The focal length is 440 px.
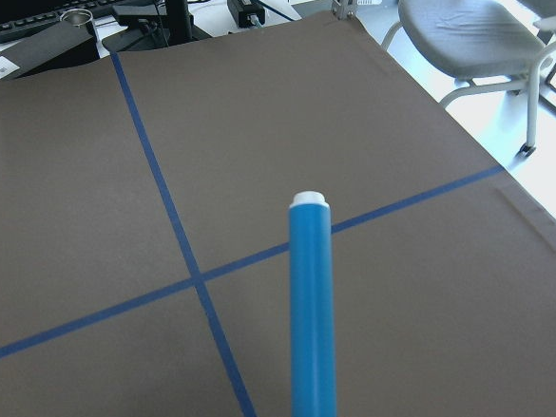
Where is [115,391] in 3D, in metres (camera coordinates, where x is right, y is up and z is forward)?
(-0.140, -0.158, 0.376)

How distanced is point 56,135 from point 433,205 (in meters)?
0.471

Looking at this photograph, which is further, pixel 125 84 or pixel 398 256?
pixel 125 84

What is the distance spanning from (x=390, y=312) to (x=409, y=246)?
8.3 centimetres

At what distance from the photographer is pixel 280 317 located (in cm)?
42.2

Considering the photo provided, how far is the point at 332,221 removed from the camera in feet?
1.611

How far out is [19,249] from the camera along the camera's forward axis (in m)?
0.453

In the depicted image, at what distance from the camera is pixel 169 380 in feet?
1.256

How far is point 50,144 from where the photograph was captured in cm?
54.2

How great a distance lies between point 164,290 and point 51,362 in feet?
0.376

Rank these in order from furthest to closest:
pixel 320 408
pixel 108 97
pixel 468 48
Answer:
pixel 468 48 → pixel 108 97 → pixel 320 408

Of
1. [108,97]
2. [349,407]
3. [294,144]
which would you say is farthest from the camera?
[108,97]

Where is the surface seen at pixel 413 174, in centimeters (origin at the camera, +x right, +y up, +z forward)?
(16.7, 4.2, 53.9)

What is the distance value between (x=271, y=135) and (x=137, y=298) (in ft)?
0.866

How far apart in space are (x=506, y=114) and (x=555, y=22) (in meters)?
0.663

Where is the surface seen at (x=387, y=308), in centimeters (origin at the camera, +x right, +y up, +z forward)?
(10.8, -9.9, 43.3)

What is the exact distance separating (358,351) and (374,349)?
1.6 centimetres

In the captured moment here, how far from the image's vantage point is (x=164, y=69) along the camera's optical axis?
0.638 meters

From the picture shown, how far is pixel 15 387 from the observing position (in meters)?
0.374

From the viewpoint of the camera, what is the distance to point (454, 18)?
5.000 ft

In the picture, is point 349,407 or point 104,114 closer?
point 349,407

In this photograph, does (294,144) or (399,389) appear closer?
(399,389)

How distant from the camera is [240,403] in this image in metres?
0.374
